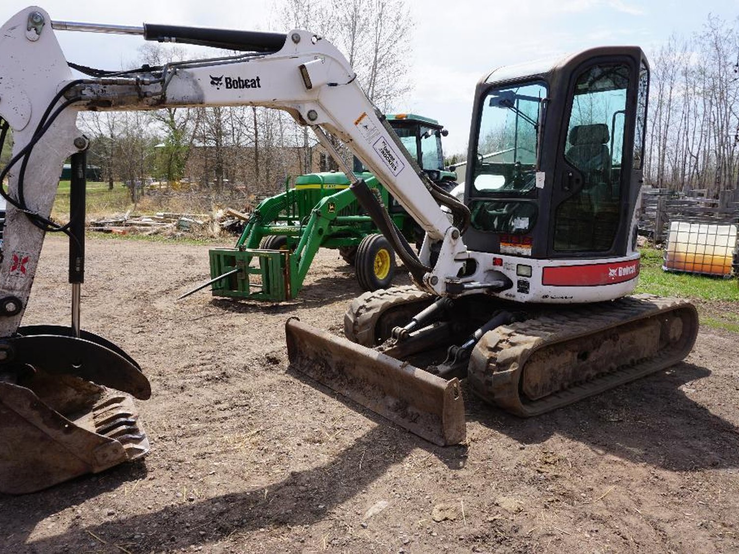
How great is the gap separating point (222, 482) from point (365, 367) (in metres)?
1.45

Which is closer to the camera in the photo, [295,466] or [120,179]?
[295,466]

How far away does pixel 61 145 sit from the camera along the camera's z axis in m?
3.05

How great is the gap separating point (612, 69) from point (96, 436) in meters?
4.59

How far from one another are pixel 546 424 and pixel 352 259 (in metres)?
6.77

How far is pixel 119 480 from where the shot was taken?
3325 mm

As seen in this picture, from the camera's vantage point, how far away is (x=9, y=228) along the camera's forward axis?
3005 millimetres

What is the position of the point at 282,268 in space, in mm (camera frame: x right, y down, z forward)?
(-1182, -112, 7712)

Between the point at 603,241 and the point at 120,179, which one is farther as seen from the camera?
the point at 120,179

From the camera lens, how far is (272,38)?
11.9ft

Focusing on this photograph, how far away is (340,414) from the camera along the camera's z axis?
14.1 feet

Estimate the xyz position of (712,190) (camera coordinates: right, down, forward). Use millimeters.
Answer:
(11949, -3014, 20118)

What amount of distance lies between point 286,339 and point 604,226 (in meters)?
3.06

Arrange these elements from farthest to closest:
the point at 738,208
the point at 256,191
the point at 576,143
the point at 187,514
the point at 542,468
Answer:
the point at 256,191, the point at 738,208, the point at 576,143, the point at 542,468, the point at 187,514

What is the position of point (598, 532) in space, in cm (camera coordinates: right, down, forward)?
(118, 132, 297)

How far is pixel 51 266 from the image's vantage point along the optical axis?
11034 millimetres

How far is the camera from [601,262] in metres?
4.75

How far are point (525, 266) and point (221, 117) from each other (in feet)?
79.6

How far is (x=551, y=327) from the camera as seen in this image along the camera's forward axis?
4.36m

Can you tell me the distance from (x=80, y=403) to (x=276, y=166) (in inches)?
903

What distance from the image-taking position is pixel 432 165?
10.1 m

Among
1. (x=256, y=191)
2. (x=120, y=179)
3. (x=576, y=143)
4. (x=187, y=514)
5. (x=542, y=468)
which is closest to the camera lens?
(x=187, y=514)

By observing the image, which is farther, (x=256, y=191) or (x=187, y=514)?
(x=256, y=191)
